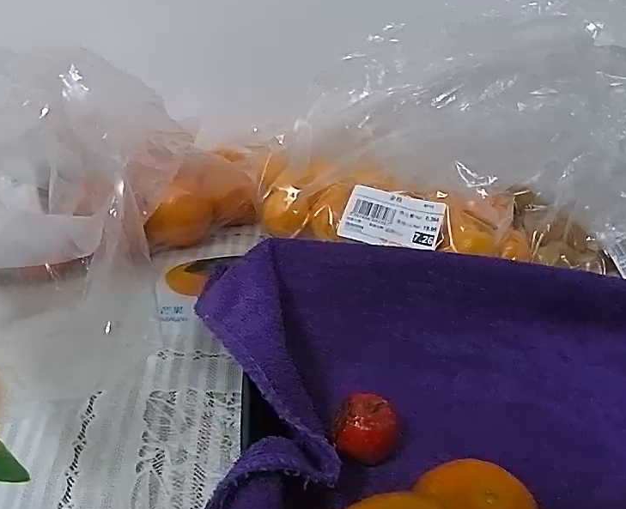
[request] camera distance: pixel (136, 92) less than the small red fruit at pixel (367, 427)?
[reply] no
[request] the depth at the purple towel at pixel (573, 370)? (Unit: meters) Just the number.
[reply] 0.231
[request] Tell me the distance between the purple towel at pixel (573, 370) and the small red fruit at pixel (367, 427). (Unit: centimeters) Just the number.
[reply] 12.8
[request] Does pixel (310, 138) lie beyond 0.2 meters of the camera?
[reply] yes
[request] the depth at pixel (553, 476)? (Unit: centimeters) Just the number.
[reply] 16.9
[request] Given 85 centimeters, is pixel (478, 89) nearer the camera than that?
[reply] yes
